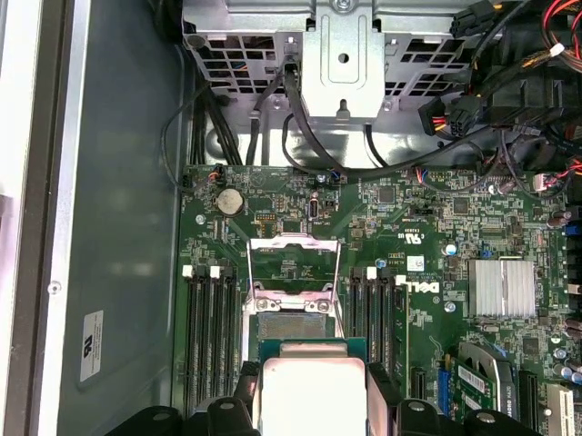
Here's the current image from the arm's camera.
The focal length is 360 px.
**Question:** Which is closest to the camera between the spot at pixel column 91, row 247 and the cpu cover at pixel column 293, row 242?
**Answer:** the spot at pixel column 91, row 247

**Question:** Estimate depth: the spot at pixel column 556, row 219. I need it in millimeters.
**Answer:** approximately 275mm

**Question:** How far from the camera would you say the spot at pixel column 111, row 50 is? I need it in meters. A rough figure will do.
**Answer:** approximately 0.17m

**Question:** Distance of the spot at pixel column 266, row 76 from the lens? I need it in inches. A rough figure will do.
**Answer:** approximately 11in

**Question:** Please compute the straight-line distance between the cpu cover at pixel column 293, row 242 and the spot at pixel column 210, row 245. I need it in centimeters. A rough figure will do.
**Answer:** approximately 8cm

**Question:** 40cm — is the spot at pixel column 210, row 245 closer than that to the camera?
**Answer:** yes

